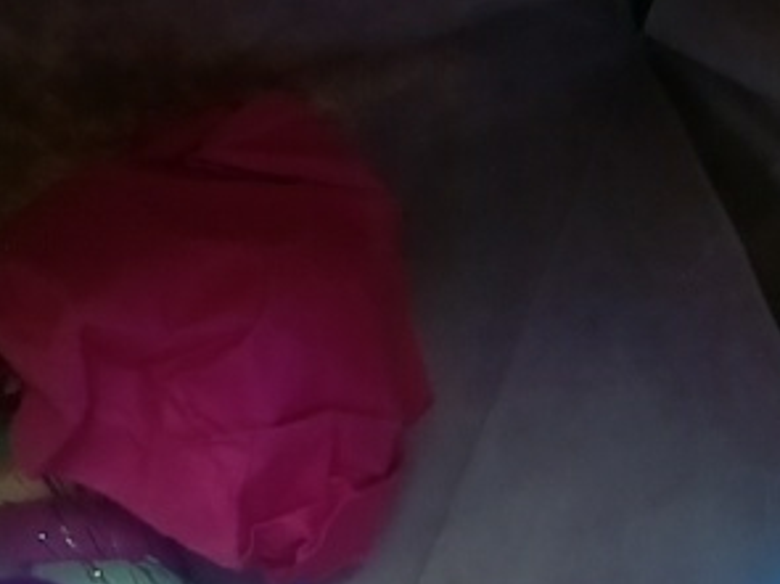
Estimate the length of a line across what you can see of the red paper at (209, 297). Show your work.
Real size ≈ 5.2 cm
Edge pixels: (113, 498), (302, 105)
Apparent size = √((302 − 113)² + (498 − 105)²) = 436 px
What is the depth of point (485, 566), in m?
0.123
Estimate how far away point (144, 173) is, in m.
0.099
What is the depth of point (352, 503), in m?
0.105
